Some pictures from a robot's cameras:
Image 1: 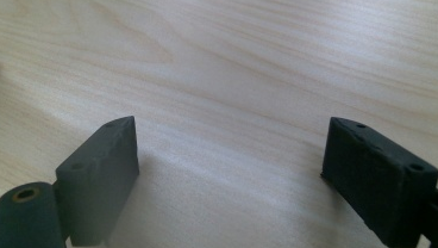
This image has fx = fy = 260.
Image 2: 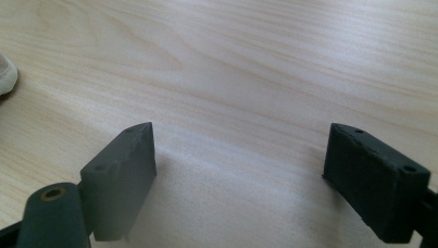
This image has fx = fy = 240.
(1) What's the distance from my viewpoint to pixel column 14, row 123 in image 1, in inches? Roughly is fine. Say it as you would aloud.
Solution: four inches
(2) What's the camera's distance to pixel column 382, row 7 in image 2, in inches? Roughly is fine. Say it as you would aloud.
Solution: six inches
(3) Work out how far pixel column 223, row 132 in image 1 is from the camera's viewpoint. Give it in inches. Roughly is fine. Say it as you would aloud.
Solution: five inches
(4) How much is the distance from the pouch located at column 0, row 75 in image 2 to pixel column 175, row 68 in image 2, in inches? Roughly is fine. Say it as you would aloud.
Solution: four inches
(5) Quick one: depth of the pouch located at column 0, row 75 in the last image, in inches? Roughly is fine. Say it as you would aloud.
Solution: five inches
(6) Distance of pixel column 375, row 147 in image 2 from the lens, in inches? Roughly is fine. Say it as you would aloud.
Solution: three inches
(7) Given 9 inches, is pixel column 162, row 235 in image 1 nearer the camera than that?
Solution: yes
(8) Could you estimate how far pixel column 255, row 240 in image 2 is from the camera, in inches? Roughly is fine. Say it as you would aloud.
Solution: four inches
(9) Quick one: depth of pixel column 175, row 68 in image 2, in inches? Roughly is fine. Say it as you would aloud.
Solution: five inches
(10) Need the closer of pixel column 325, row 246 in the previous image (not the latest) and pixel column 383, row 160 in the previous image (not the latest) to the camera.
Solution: pixel column 383, row 160 in the previous image (not the latest)
